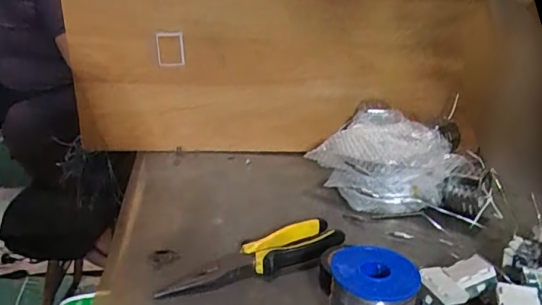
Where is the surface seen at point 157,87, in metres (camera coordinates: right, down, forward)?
(-0.147, -0.084, 0.617)

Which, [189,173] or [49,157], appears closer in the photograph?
[189,173]

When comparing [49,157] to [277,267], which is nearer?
[277,267]

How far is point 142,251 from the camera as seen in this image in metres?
0.46

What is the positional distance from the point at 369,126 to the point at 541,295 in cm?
31.9

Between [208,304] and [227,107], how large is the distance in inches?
13.39

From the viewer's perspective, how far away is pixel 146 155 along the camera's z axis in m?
0.68

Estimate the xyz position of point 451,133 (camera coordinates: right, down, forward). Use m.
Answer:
(0.254, -0.026, 0.672)

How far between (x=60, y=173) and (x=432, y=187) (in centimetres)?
63.9

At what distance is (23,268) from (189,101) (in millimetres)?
1122

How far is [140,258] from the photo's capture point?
1.476ft

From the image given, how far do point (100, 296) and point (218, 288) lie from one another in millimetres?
98

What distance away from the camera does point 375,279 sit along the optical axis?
0.36 m

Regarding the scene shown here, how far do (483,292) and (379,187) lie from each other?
0.607 ft

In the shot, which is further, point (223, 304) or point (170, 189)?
point (170, 189)

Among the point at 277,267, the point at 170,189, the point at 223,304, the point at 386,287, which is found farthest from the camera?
the point at 170,189

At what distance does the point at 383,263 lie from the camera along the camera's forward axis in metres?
0.38

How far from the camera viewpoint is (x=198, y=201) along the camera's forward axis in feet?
1.86

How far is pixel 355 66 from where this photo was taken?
2.275 ft

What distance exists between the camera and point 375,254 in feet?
1.26

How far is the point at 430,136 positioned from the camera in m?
0.65

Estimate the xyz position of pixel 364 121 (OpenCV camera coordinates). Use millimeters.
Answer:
(134, -44, 686)

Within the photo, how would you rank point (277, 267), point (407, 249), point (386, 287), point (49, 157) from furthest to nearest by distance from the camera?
point (49, 157) > point (407, 249) > point (277, 267) > point (386, 287)
